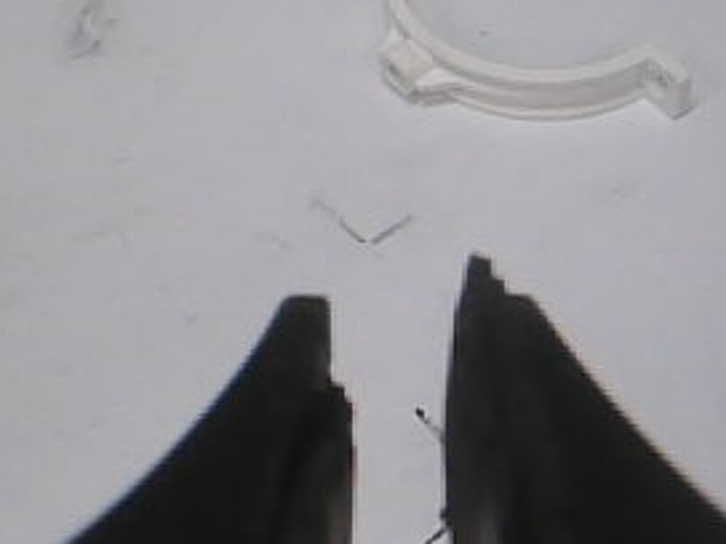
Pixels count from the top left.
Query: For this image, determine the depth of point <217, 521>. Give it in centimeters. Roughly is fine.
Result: Around 8 centimeters.
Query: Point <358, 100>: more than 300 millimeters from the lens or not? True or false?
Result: true
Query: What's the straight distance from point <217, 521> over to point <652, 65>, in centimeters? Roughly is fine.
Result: Around 38 centimeters, point to point.
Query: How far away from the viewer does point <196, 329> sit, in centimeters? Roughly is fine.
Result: Roughly 42 centimeters.
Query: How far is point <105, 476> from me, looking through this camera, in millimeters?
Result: Maybe 396 millimeters.
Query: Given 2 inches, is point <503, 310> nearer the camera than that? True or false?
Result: false
